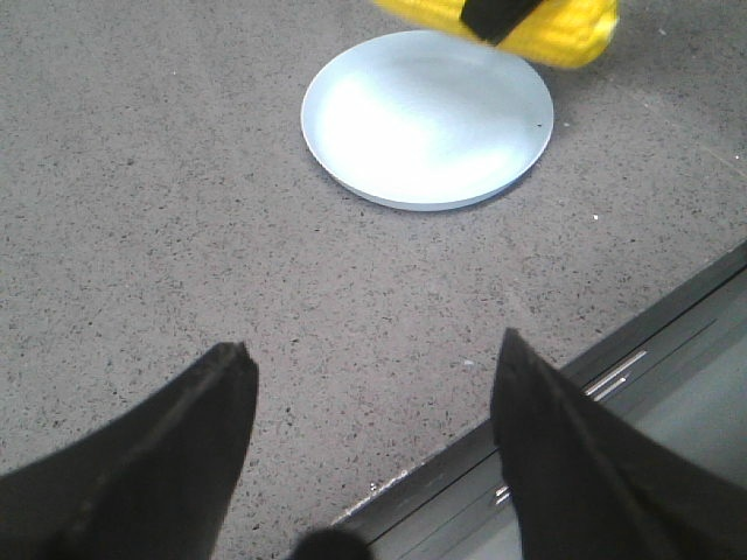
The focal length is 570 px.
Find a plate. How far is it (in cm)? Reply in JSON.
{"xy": [426, 121], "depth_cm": 42.9}
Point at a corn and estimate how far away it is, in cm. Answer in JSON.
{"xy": [564, 34], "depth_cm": 31.5}
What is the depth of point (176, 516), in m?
0.09
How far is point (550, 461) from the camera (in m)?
0.09
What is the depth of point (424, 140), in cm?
41.8
